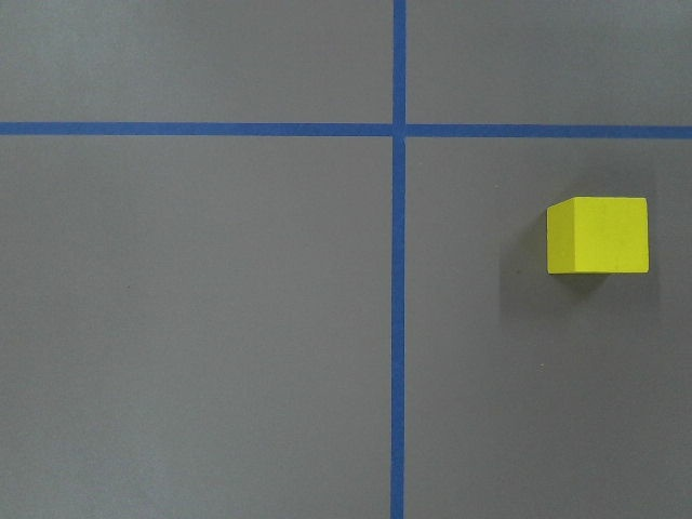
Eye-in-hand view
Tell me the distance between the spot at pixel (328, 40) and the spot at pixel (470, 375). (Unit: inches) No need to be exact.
11
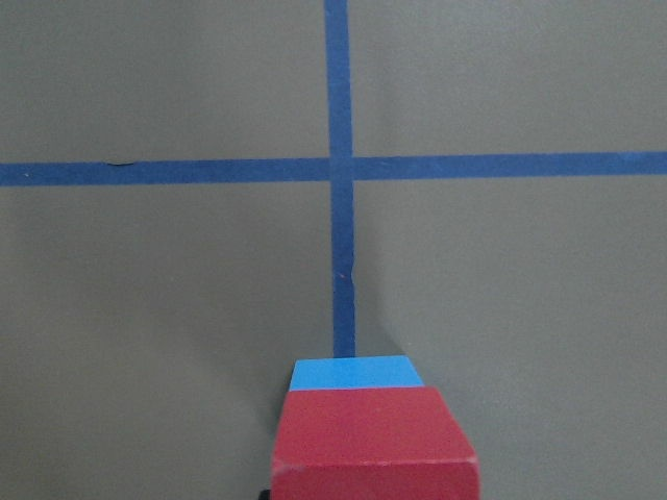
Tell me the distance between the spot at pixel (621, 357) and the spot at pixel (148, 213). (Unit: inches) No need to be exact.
9
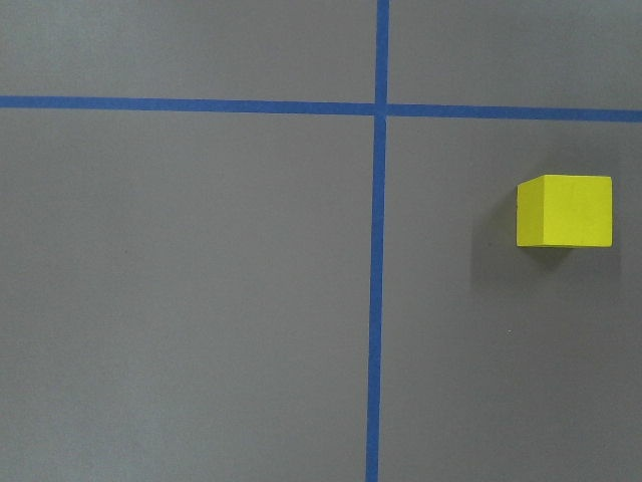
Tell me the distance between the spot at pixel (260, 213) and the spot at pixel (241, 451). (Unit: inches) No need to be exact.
8
